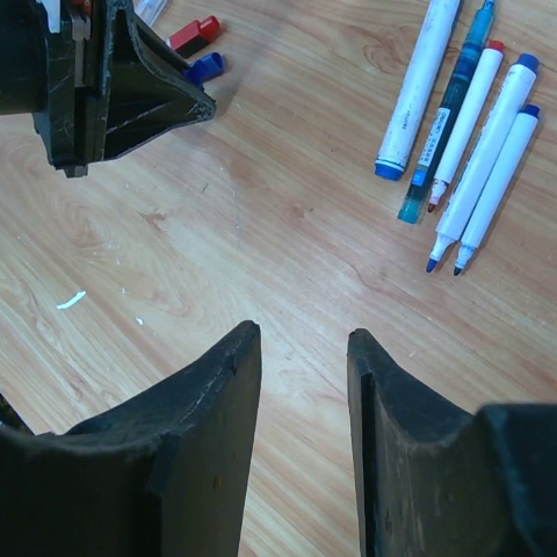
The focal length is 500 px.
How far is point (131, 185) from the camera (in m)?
0.350
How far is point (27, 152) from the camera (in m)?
0.403
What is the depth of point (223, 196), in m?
0.316
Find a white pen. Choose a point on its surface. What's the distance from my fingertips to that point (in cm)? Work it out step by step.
Where the fingertips would meet: pixel (302, 336), depth: about 14.9 cm
White pen: pixel (523, 128), depth: about 23.1 cm
Ahead = object depth - fingertip depth = 23.1 - 14.9 = 8.2 cm
Right of the fingertips: about 10.0 cm
Down from the fingertips: about -8.7 cm
Straight-line distance = sqrt(ahead^2 + right^2 + down^2) = sqrt(8.2^2 + 10.0^2 + (-8.7)^2) = 15.6 cm
